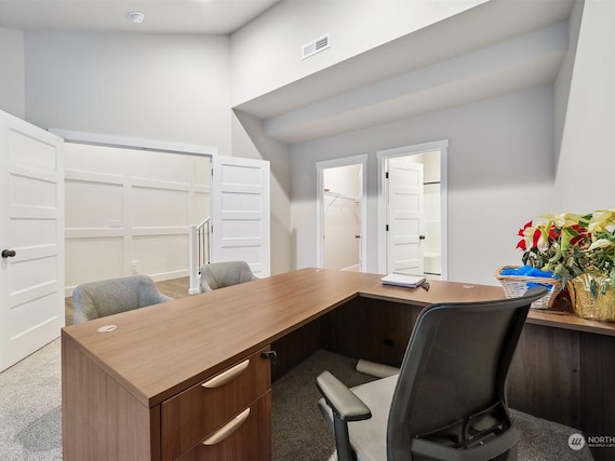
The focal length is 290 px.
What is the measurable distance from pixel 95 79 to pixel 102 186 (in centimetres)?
236

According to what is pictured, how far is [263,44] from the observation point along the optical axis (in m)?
3.61

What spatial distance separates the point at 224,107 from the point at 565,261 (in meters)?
3.98

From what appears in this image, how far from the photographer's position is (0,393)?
1.97 meters

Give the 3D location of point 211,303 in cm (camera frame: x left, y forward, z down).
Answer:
(52, 159, 40)

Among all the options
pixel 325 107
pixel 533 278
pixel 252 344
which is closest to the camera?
pixel 252 344

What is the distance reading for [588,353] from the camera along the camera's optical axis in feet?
5.07

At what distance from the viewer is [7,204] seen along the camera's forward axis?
231 cm

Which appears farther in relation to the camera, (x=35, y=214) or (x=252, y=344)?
(x=35, y=214)

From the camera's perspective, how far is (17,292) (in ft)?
7.99

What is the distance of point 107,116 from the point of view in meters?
3.24

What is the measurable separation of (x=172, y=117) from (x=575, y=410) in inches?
176

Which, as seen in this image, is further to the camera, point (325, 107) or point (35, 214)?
point (325, 107)

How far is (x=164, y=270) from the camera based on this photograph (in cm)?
583

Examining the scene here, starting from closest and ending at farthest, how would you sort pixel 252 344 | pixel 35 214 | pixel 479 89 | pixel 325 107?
pixel 252 344 < pixel 35 214 < pixel 479 89 < pixel 325 107

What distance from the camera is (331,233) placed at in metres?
5.54

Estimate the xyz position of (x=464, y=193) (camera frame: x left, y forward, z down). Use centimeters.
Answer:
(-185, 351, -44)

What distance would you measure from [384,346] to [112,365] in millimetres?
1868

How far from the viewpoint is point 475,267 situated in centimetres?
344

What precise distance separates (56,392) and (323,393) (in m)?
2.18

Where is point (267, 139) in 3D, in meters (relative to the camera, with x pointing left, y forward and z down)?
(0.63, 4.61, -1.43)

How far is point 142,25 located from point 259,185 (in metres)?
2.23

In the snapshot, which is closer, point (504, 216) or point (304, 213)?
point (504, 216)
